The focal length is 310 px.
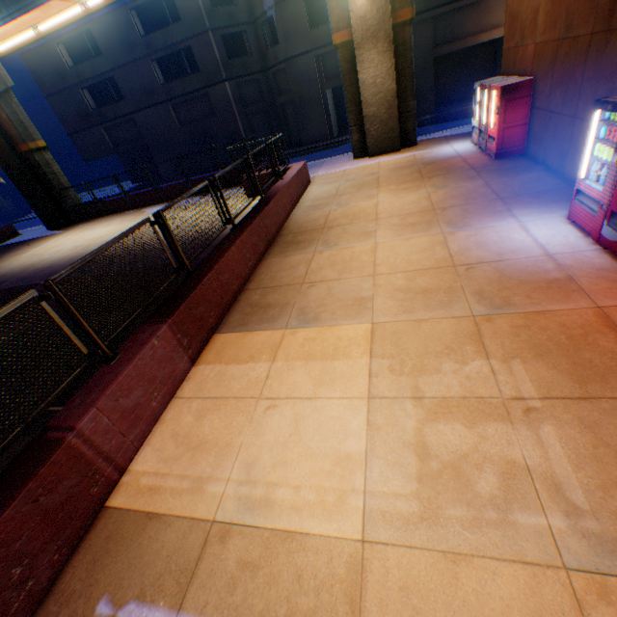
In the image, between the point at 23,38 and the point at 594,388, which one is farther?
the point at 23,38

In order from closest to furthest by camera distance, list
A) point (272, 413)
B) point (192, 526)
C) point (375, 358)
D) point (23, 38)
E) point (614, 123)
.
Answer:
point (192, 526) → point (272, 413) → point (375, 358) → point (614, 123) → point (23, 38)

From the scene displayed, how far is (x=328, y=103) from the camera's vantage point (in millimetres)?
23766

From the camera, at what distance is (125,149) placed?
28.6 m

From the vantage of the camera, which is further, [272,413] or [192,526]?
[272,413]

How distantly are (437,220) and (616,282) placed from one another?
383 cm

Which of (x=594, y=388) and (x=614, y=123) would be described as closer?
(x=594, y=388)

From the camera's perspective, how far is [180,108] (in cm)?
2589

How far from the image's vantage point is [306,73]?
2266cm

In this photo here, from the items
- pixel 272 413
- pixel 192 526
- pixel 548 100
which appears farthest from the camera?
pixel 548 100

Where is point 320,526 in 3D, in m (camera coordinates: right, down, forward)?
(0.11, 2.03, 2.87)

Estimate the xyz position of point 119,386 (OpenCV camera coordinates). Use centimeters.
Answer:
(-240, 98, 391)

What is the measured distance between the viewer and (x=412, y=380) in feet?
12.9

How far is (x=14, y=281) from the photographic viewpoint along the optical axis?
1286 centimetres

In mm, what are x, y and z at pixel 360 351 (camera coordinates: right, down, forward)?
(767, 638, 4590)

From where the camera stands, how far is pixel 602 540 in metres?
2.34

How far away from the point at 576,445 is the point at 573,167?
24.2ft

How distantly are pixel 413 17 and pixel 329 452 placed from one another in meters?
16.2

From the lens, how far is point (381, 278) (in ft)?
19.9

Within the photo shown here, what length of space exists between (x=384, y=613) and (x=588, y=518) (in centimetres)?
178

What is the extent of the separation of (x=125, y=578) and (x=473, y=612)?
3.03 m

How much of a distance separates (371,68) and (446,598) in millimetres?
16301

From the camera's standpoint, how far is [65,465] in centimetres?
323
